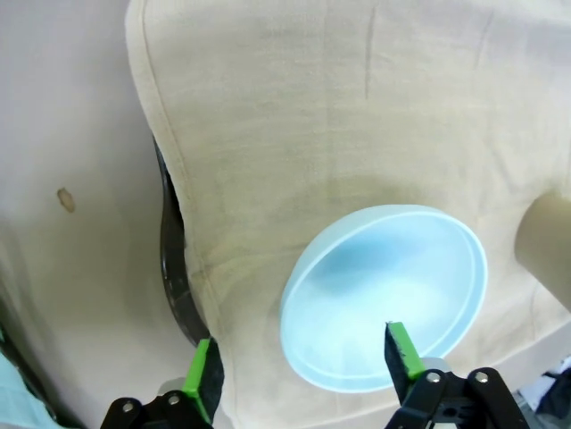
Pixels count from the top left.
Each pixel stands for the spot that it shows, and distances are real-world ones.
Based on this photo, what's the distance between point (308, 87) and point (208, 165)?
That's roughly 6.4 cm.

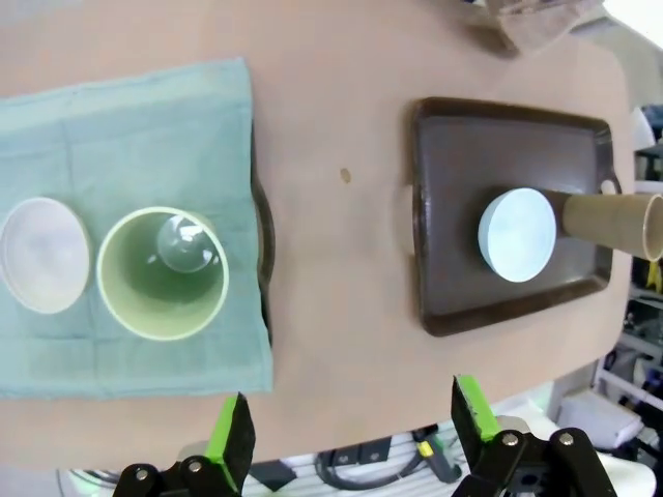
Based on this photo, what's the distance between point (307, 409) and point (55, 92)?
That's roughly 48.2 cm.

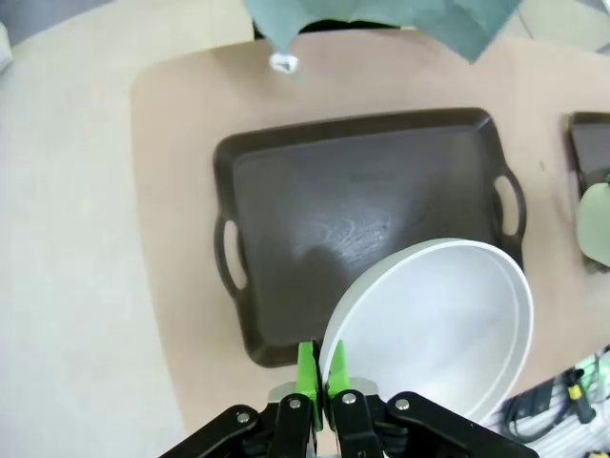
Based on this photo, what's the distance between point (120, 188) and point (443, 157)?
That's roughly 102.0 cm.

